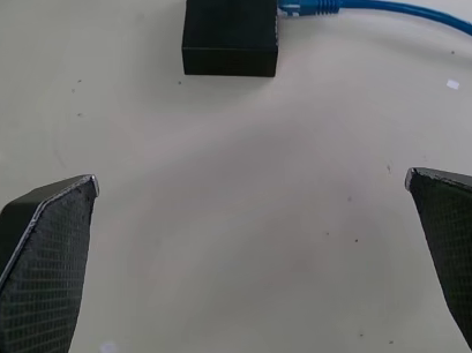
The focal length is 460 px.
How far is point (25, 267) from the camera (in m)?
0.066
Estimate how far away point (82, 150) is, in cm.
19.2
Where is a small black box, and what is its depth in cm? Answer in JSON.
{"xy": [230, 36], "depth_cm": 20.3}
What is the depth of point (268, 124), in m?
0.199
